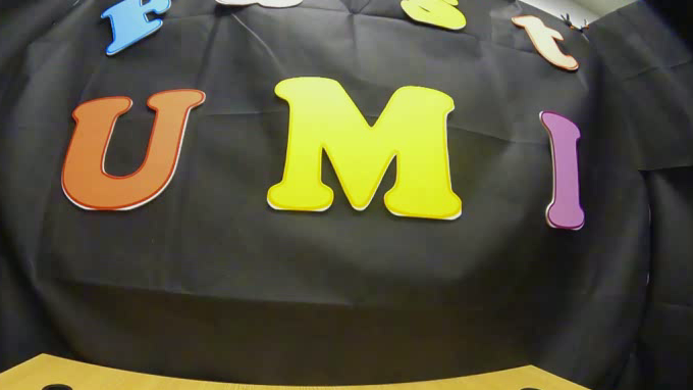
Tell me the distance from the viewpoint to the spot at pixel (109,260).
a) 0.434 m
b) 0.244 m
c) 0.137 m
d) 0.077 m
a
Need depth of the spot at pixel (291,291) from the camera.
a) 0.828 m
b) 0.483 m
b
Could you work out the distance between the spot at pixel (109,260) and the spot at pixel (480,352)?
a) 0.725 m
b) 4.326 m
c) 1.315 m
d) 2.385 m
a
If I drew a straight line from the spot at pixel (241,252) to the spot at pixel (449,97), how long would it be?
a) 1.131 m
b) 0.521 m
b
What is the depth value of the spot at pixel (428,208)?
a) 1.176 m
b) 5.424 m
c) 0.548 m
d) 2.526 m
c
